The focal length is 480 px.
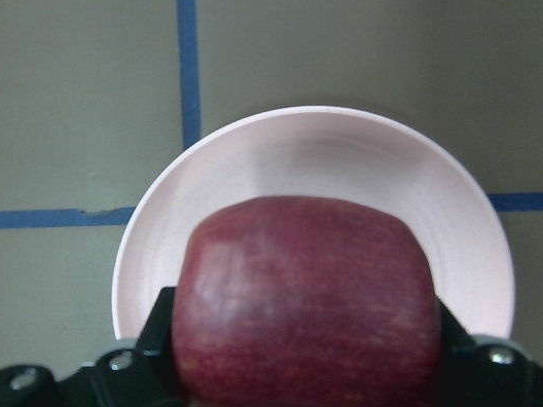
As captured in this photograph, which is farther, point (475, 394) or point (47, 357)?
point (47, 357)

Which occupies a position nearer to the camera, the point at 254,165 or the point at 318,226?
the point at 318,226

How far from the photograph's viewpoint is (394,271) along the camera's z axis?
12.0 cm

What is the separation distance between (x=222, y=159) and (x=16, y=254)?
0.133m

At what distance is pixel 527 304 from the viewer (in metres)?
0.267

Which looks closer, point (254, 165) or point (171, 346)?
point (171, 346)

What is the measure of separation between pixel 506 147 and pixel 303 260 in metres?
0.182

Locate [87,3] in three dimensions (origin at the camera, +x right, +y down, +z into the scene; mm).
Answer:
(-95, -103, 243)

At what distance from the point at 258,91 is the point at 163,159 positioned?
0.206 ft

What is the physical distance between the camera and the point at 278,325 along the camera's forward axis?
11.1 centimetres

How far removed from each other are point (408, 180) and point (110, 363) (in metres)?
0.178

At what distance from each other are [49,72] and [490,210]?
233 mm

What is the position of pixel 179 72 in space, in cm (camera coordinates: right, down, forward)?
(-4.8, -6.9, 24.9)

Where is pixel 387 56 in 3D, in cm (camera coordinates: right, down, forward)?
(5.9, -7.5, 24.5)

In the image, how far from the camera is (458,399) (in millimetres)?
109

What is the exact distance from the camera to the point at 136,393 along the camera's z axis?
96mm

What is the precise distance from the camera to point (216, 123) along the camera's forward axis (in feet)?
0.830

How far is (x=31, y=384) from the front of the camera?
10.0cm

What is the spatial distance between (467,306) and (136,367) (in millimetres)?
197

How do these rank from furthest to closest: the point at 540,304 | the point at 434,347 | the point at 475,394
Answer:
the point at 540,304 > the point at 434,347 > the point at 475,394

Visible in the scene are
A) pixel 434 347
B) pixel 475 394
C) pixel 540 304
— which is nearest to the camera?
pixel 475 394

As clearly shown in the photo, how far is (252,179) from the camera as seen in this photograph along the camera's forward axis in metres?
0.249

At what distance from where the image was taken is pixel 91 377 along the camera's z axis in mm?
101
